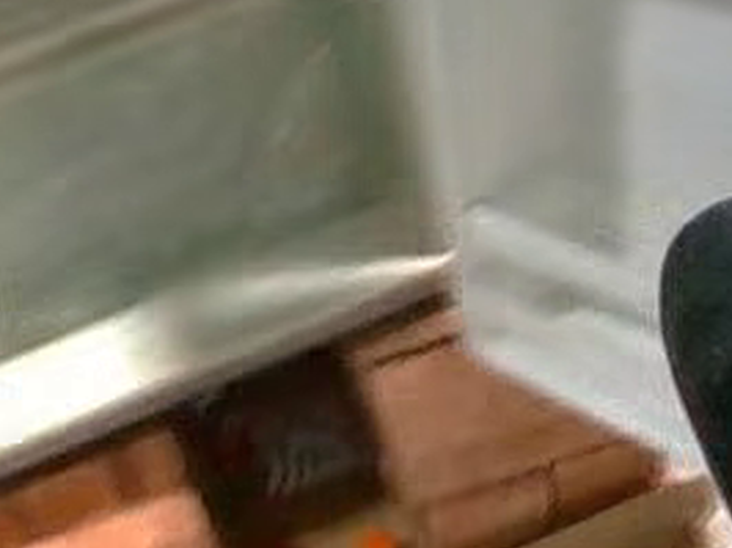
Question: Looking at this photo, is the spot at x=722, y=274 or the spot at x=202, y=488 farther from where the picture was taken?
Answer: spot at x=202, y=488

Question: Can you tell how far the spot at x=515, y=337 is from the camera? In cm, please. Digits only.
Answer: 68.3

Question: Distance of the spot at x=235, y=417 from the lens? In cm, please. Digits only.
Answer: 105.7

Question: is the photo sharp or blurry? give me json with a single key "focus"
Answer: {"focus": "blurry"}

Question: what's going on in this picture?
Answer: it's a tilted close-up of a corner where pale surfaces meet a reddish-brown floor, with a dark squarish object with some light markings down by the edge.

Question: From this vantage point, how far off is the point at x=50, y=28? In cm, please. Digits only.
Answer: 71.8

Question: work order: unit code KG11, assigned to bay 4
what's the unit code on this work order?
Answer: the unit code is KG11.

